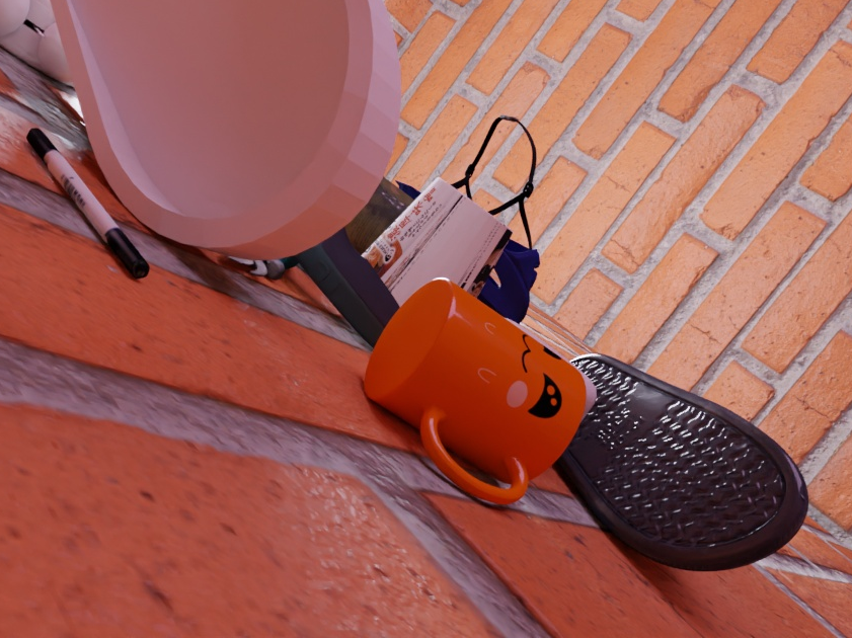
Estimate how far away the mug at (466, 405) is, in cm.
50.3
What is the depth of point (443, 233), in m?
0.798
